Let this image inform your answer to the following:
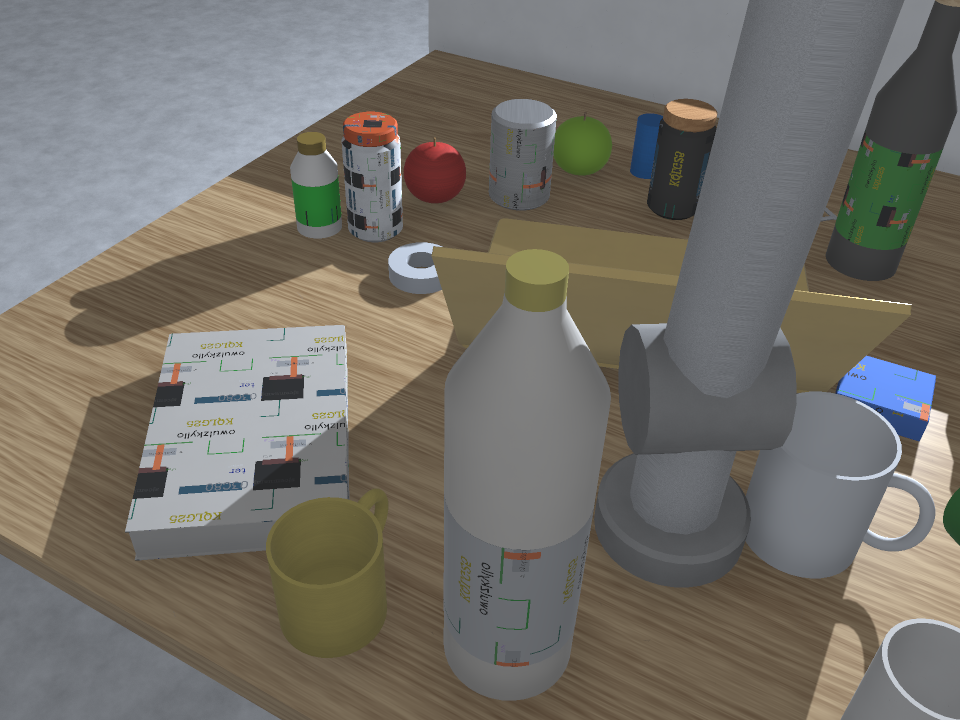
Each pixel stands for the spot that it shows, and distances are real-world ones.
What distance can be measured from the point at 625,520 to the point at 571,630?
4.46 inches

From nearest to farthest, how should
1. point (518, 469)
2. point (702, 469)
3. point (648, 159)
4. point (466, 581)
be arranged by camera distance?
point (518, 469), point (466, 581), point (702, 469), point (648, 159)

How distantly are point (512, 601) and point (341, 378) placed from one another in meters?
0.320

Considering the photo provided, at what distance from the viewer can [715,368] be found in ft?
1.825

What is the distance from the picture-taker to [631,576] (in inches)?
26.61

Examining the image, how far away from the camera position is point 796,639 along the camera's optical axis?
2.094 feet

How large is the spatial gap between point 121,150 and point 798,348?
7.362 ft

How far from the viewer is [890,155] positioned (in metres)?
0.899

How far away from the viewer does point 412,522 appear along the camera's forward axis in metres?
0.710

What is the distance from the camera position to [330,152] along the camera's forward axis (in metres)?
1.181

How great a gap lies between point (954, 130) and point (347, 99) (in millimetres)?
2005

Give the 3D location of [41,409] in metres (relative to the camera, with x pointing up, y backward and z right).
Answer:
(-0.043, -0.796, -0.383)

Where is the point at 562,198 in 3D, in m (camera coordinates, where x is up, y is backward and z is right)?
(0.196, -1.105, 0.100)

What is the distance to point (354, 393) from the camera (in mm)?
823

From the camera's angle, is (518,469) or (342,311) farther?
(342,311)

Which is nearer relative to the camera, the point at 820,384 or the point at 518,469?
the point at 518,469

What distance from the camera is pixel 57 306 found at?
0.911 m

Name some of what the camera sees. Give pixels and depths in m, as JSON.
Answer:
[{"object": "can", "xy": [521, 153], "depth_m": 1.029}]
